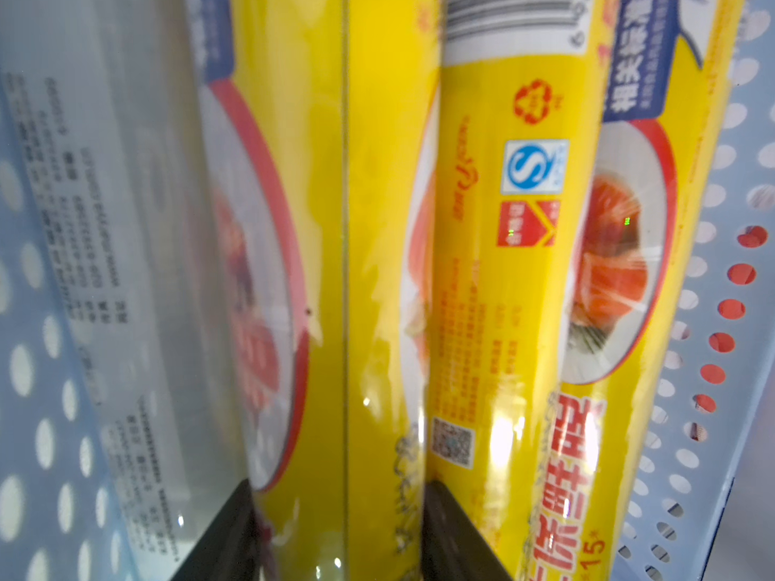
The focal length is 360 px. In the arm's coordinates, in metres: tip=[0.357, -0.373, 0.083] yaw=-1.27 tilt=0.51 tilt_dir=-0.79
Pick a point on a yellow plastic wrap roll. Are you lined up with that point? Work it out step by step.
Yellow plastic wrap roll: at (530, 40)
Where the gripper would land: (347, 499)
Offset right in the image: about 0.026 m
Offset up in the image: about 0.099 m
Image right, in the arm's axes = (cos(yaw), sin(yaw)) = (cos(-1.27), sin(-1.27)) = (0.296, -0.955)
Image up, in the arm's axes = (-sin(yaw), cos(yaw)) = (0.955, 0.296)
Move = offset right * image right + offset up * image up = 0.026 * (0.296, -0.955) + 0.099 * (0.955, 0.296) = (0.102, 0.004) m
Goal = tip + move = (0.357, -0.373) + (0.102, 0.004) = (0.459, -0.369) m
Length of the move = sqrt(0.102^2 + 0.004^2) = 0.102 m
Lined up (within 0.02 m)? 0.102 >= 0.02, so no
